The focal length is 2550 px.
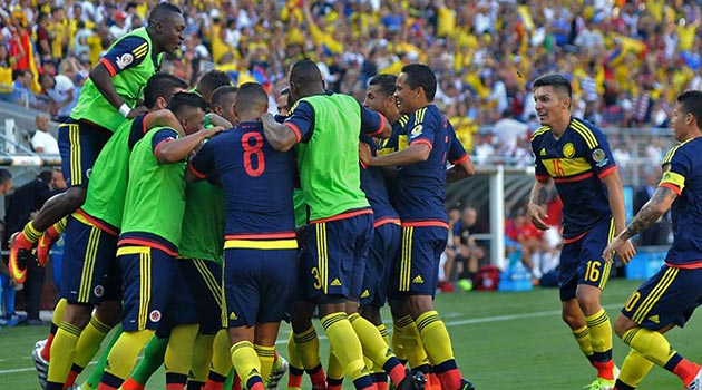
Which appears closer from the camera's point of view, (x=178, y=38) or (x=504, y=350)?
(x=178, y=38)

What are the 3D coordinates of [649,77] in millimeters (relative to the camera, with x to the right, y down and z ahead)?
(7942, -3132, 68062)

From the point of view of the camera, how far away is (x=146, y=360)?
1839 centimetres

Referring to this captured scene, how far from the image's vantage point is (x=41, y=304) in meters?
35.7

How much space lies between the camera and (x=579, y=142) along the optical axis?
21.2 m

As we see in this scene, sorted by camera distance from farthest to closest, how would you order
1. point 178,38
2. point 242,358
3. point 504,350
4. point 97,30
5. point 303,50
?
point 303,50 > point 97,30 > point 504,350 > point 178,38 > point 242,358

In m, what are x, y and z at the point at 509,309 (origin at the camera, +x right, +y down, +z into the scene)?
(2.36, 1.70, 38.03)

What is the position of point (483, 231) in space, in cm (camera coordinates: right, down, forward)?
(247, 68, 4778)

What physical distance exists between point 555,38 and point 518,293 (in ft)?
78.9

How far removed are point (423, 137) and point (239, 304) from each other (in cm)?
290

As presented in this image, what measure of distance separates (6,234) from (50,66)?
16.6 ft

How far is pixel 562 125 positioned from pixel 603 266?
1.37 meters

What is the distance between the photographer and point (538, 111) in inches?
850

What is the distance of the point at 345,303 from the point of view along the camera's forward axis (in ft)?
59.2

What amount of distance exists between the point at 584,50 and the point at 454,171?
45.3 meters

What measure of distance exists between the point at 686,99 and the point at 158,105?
388 cm

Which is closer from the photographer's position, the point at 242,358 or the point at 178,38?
the point at 242,358

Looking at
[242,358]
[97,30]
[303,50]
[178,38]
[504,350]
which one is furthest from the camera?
[303,50]

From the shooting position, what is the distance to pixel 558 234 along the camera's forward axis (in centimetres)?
5166

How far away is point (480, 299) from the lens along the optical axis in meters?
42.2

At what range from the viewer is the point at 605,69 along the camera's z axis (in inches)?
2635

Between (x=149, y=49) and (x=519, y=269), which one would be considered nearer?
(x=149, y=49)

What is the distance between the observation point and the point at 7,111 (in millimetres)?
35250
